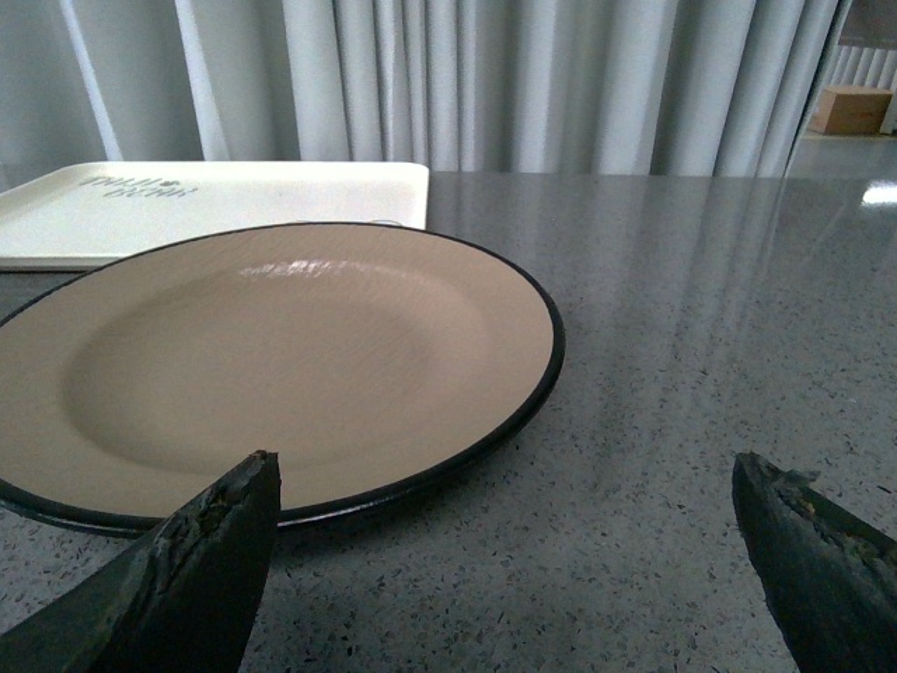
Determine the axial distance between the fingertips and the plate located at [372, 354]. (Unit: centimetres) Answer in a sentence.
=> Counting only the direction the gripper points, the plate located at [372, 354] is ahead of the jaw tips by 14.9 centimetres.
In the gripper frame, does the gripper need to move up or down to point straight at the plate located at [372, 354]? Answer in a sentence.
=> In the gripper frame, pointing straight at the plate located at [372, 354] requires the gripper to move down.
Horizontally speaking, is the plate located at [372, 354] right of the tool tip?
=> No
